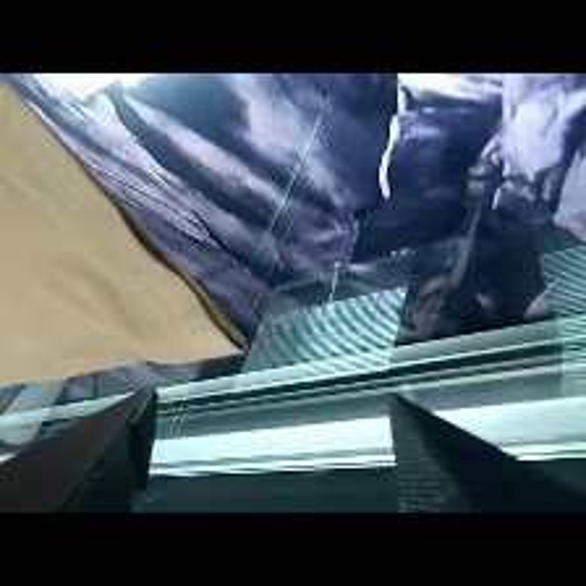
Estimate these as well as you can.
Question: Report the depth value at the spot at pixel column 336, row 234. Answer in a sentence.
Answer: I'd say 236 millimeters.

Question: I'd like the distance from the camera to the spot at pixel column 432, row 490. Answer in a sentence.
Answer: Its depth is about 133 millimeters.

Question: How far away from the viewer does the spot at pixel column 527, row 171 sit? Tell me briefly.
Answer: 194 millimeters.

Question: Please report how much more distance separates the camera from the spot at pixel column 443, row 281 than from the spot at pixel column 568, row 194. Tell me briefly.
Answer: by 41 millimeters

